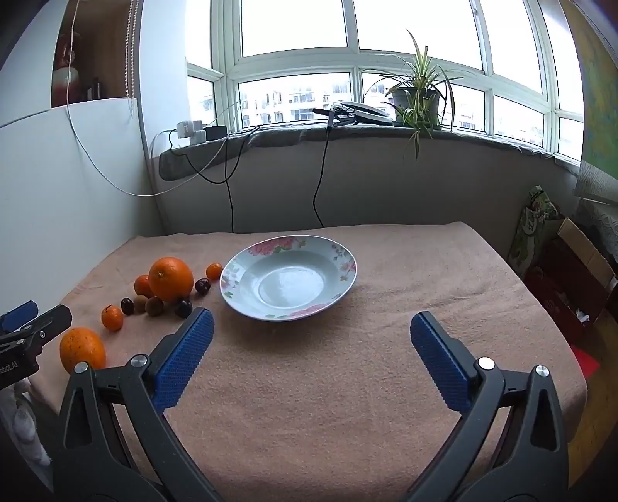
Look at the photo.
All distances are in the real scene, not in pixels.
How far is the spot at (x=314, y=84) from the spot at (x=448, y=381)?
137.9 cm
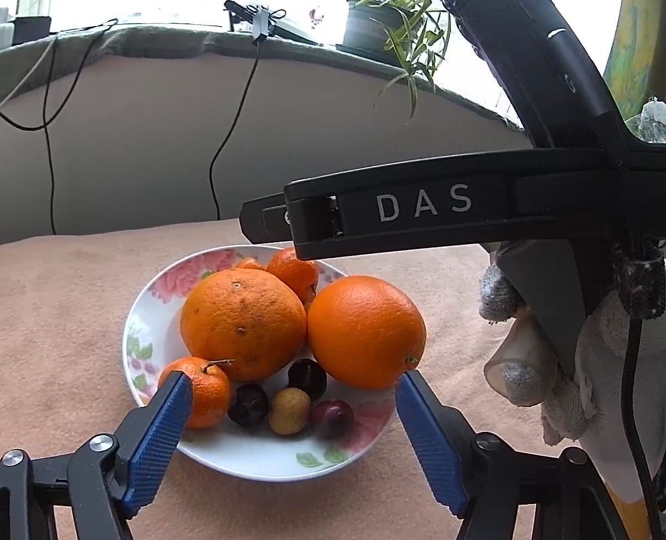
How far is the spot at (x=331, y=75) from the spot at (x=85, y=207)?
38.3 cm
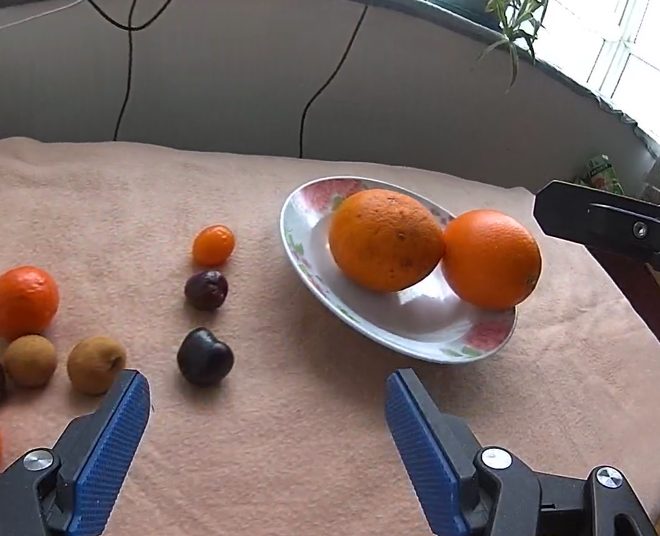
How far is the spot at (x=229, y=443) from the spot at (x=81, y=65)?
42.8 cm
